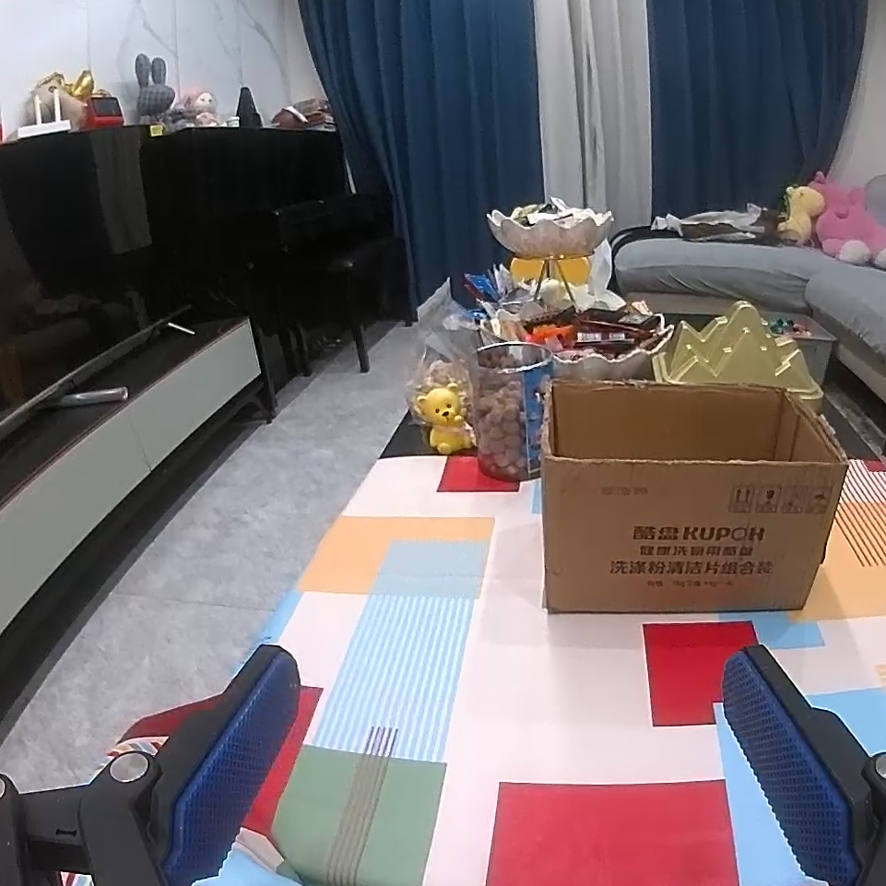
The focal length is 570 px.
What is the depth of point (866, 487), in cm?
60.8
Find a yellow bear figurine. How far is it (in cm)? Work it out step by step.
Location: (437, 407)
Endpoints: (434, 389), (453, 454)
Size in the image = √((453 − 434)² + (454 − 389)²) = 68 px
Actual size ≈ 8.7 cm
Distance from the camera = focal length × actual size / size in the image = 570 × 8.7 / 68 = 72.9 cm
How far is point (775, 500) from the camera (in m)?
0.388
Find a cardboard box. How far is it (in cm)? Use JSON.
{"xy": [683, 498], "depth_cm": 39.7}
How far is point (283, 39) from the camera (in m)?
2.183
